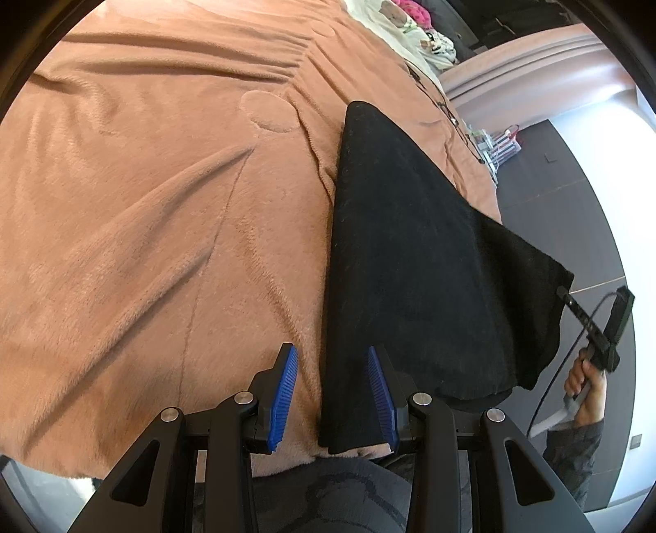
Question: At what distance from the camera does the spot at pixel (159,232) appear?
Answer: 100 mm

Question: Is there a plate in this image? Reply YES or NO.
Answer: NO

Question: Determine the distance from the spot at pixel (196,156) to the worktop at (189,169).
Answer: not in this picture

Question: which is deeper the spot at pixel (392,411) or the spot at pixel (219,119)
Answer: the spot at pixel (219,119)

